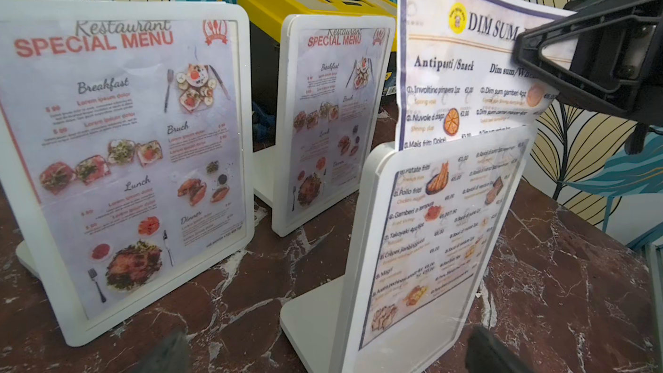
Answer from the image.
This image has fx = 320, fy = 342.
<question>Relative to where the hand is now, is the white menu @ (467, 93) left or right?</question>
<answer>I'd say right.</answer>
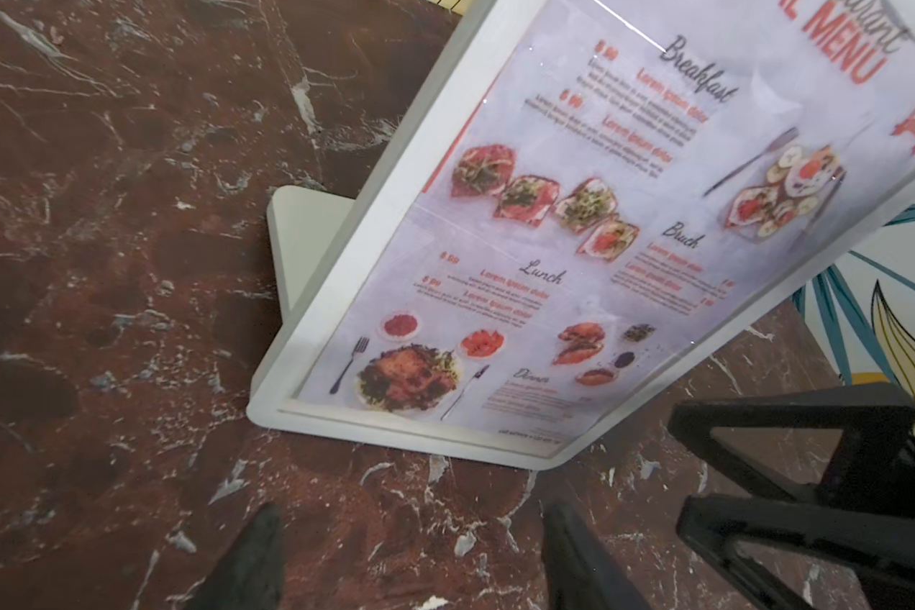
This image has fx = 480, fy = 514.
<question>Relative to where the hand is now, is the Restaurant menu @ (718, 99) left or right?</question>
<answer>I'd say right.</answer>
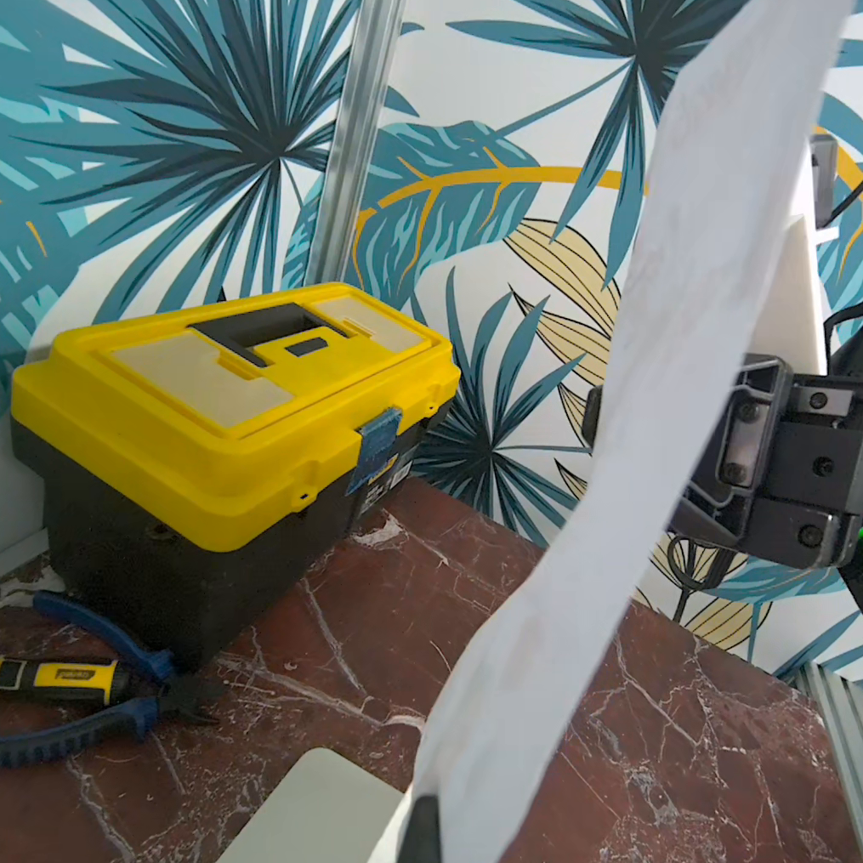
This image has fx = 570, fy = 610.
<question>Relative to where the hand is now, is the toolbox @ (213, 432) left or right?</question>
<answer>I'd say left.</answer>
